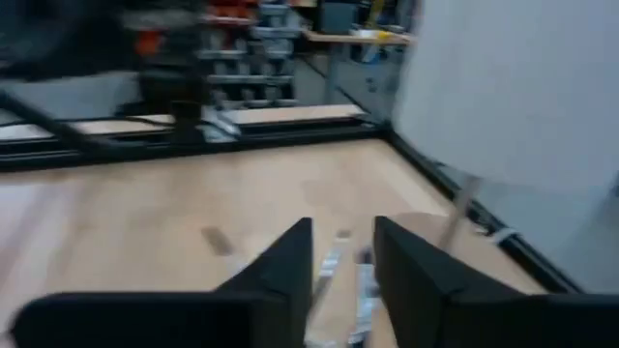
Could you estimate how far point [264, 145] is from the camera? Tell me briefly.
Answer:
Close to 537 millimeters.
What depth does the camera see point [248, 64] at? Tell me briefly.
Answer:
1894 millimeters, roughly.
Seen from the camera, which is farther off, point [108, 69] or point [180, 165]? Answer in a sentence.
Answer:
Point [180, 165] is further away.
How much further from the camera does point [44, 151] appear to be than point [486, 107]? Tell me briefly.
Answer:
285 millimeters farther.
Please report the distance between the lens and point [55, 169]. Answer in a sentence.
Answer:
It's about 450 millimeters away.
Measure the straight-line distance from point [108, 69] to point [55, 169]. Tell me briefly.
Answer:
322 millimeters
